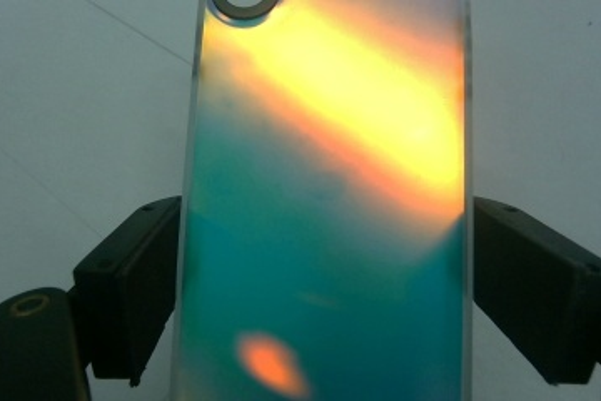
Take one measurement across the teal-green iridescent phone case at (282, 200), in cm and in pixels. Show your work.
True span ≈ 6.4 cm
Opposite edges: (184, 200), (464, 200)
Span in pixels = 464 - 184 = 280 px
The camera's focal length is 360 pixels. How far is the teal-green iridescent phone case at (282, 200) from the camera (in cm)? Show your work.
Depth = focal length * true span / span in pixels = 360 * 6.4 / 280 = 8.2 cm
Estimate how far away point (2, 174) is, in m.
0.171
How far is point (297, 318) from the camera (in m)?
0.082
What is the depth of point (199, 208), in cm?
8.2
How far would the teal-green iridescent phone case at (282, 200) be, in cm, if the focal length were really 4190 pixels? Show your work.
Depth = focal length * true span / span in pixels = 4190 * 6.4 / 280 = 95.8 cm
